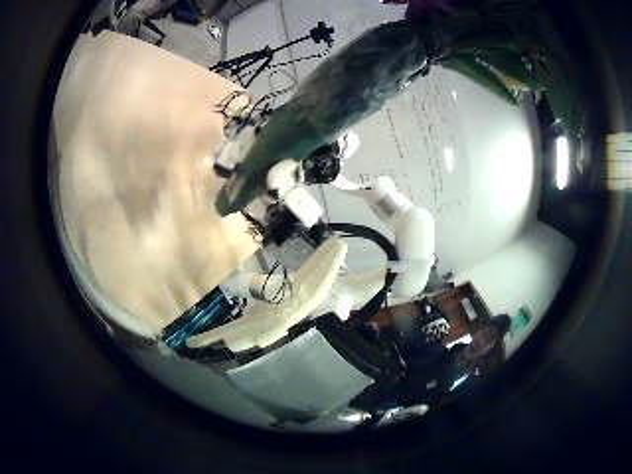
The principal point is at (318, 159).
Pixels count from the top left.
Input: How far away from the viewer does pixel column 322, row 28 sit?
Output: Around 25.2 inches
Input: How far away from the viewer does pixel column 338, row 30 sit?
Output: Around 42.1 inches
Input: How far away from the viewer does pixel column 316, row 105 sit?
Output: Around 2.9 inches
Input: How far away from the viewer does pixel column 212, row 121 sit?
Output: Around 18.8 inches
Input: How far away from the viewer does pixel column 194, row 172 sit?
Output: Around 14.7 inches
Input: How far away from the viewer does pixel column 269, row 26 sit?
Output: Around 49.1 inches
